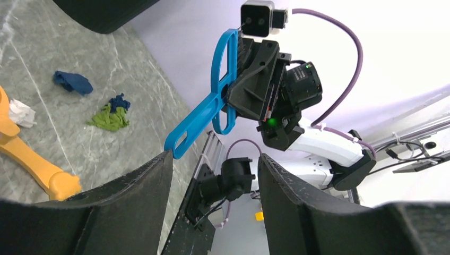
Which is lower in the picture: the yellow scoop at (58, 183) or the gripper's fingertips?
The yellow scoop at (58, 183).
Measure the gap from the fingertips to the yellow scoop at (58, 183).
0.260 m.
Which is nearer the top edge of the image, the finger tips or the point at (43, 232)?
The finger tips.
